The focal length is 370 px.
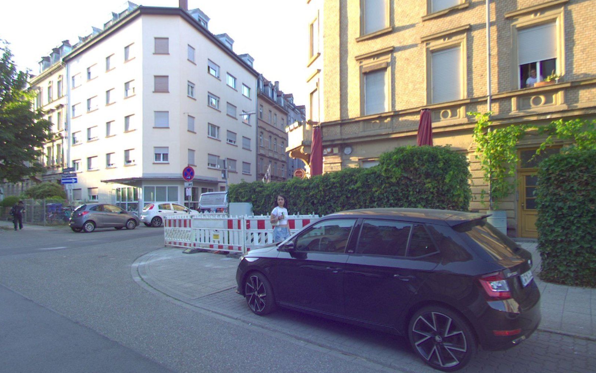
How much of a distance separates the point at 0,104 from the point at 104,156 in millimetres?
13079

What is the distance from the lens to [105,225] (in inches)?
737

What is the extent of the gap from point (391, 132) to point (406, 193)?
26.0 feet

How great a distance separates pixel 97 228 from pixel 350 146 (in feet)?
44.0

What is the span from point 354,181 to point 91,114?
3328 cm

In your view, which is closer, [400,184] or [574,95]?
[400,184]

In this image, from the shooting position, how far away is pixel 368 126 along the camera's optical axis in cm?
1677

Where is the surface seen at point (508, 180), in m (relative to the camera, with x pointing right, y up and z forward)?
(7.25, 0.19, 13.33)

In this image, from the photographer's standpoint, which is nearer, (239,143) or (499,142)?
(499,142)

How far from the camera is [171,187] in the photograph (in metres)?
28.6

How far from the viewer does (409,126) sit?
1561 cm

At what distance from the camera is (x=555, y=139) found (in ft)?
41.5

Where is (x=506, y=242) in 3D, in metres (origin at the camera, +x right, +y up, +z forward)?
(1.97, -0.52, 3.65)

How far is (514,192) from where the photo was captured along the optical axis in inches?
525

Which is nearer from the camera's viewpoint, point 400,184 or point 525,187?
point 400,184

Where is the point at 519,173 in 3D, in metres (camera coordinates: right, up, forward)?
(7.69, 0.43, 13.52)

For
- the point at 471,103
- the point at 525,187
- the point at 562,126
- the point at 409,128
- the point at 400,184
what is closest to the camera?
the point at 400,184

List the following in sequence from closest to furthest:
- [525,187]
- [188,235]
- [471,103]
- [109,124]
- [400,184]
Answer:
[400,184] < [188,235] < [525,187] < [471,103] < [109,124]

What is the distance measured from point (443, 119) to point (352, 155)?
4.07 meters

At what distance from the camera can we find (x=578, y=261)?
6.59 metres

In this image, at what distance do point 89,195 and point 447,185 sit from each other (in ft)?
115

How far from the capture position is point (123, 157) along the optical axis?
98.9 feet

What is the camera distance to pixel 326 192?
9602 millimetres
